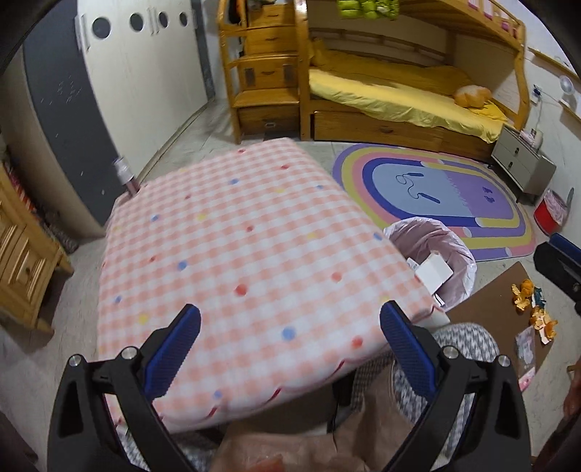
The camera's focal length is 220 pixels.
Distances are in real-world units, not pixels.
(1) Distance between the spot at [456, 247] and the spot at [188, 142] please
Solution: 1784mm
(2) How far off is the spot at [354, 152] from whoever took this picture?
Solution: 1225mm
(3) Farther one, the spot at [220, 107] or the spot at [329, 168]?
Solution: The spot at [220, 107]
